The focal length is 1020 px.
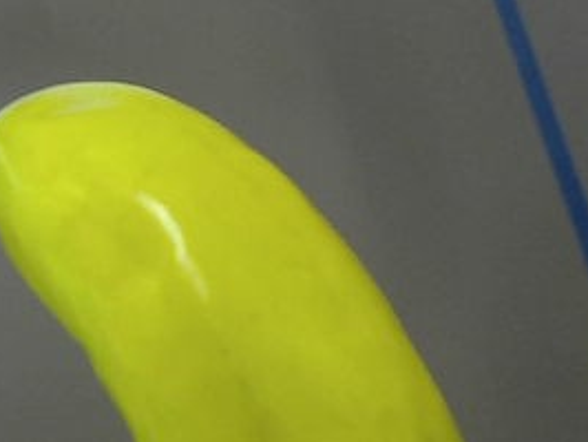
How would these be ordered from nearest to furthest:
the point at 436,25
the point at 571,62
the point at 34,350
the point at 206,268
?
the point at 206,268
the point at 571,62
the point at 436,25
the point at 34,350

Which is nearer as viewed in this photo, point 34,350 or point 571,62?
point 571,62

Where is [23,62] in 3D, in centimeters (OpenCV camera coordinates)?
(-17.1, -10.0, 64.1)

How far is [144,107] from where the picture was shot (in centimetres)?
14.9

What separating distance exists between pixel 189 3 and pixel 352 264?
0.47 meters

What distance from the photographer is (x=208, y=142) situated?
0.15 m

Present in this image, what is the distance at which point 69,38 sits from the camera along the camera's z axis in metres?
0.63

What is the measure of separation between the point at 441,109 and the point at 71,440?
0.29 m

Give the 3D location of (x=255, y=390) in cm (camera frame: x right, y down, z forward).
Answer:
(-0.5, 2.1, 12.9)

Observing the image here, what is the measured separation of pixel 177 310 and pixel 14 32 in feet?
1.83

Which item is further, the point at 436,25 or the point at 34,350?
the point at 34,350

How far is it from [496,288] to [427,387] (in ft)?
1.20

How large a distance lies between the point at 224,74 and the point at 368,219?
0.12 meters

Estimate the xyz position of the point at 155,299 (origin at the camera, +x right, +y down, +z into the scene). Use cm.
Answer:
(-1.8, 1.0, 13.1)

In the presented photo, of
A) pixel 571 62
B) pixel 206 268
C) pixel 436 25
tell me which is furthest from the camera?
pixel 436 25

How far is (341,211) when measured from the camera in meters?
0.54

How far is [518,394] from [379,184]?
0.12 m

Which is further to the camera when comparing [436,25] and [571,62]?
[436,25]

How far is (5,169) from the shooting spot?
144 millimetres

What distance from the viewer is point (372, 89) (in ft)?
1.74

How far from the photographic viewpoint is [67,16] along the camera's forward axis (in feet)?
2.06

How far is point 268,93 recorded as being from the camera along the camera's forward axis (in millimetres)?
560

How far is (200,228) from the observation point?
134mm
